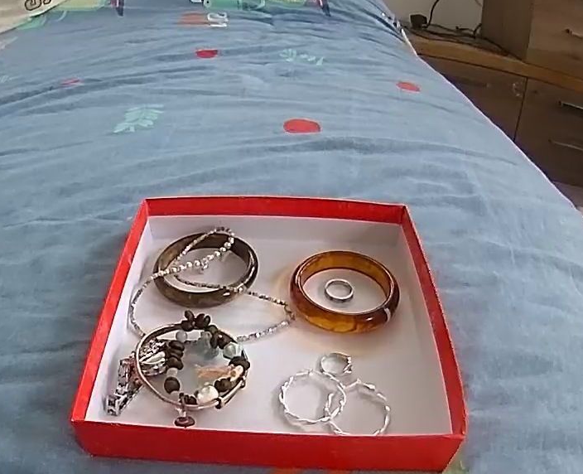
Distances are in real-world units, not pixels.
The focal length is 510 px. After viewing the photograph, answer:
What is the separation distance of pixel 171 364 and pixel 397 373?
139mm

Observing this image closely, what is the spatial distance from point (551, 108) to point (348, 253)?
162.7cm

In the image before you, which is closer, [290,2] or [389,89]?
[389,89]

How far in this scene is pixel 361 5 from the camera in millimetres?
1373

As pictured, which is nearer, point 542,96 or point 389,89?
point 389,89

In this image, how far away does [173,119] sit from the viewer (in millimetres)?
622

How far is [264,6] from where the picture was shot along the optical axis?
131.5 centimetres

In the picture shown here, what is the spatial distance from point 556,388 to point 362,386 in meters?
0.14

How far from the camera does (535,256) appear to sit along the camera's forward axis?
1.377 ft

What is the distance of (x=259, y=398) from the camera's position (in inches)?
11.26

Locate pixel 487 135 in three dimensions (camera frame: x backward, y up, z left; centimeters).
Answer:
(-69.2, 15.7, -28.3)

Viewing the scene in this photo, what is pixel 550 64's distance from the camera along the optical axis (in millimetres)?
1554

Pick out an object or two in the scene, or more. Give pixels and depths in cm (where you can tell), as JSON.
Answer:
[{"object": "small ring", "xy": [339, 290]}, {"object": "red tray", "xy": [268, 452], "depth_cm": 23.7}]

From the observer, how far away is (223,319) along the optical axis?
33.6cm

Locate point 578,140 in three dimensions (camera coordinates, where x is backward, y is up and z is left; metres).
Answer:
(-1.687, 0.426, -1.079)

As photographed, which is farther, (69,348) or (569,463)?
(69,348)

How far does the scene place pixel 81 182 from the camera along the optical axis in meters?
0.48

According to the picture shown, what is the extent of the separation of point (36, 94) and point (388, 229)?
60.6 cm
